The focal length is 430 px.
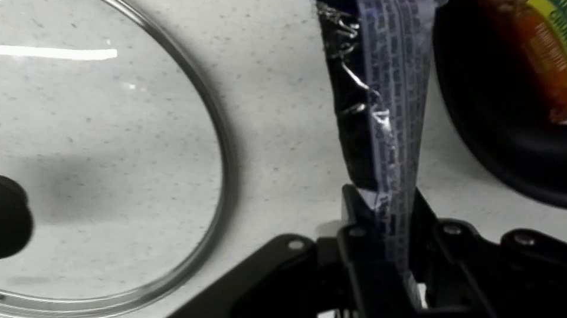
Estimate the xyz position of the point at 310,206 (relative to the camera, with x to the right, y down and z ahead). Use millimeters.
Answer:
(21, 37, 332)

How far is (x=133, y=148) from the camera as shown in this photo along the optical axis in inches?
11.97

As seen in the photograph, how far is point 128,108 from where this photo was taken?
11.44 inches

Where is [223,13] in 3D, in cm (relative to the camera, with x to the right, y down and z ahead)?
(-3.6, -8.8, 26.4)

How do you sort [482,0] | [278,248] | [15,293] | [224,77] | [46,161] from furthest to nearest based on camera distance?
[15,293] > [46,161] > [224,77] > [482,0] > [278,248]

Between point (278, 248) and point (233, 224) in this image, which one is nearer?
point (278, 248)

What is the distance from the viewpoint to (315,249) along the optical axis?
12.0 cm

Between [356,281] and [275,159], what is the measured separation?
0.716ft

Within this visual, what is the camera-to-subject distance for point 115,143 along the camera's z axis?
0.30 meters

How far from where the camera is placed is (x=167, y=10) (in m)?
0.26

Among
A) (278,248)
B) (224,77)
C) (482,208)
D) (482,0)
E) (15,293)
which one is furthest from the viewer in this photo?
(15,293)

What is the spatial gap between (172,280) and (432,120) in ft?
0.78

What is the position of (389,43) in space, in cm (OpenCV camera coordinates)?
(3.1, -3.3, 12.4)

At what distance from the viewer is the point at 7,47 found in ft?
0.89

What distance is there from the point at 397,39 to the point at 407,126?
0.03 metres

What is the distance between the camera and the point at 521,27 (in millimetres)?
243

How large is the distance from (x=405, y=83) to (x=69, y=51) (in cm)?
22.5

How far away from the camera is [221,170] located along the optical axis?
1.029 feet

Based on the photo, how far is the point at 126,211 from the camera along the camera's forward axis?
32.8 cm

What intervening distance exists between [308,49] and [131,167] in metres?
0.15

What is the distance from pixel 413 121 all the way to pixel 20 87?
0.26 m

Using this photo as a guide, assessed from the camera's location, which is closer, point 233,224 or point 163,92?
point 163,92

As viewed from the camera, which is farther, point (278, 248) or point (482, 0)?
point (482, 0)
